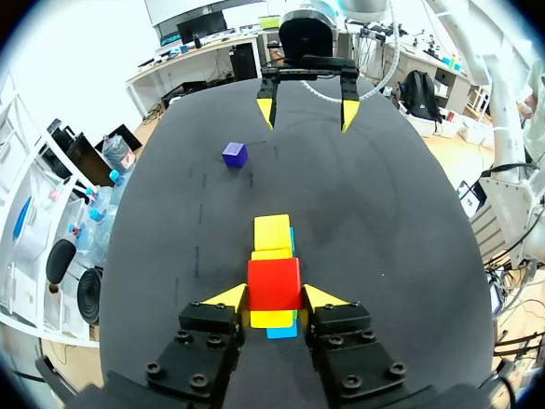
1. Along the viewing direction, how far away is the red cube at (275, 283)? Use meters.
0.105 m.
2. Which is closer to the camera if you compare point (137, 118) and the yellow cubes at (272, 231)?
The yellow cubes at (272, 231).
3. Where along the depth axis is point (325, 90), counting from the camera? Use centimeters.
46.6 cm.
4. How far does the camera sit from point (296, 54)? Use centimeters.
21.2 cm.
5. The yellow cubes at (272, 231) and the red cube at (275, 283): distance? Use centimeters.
6.3 cm.
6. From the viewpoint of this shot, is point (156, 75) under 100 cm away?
No.
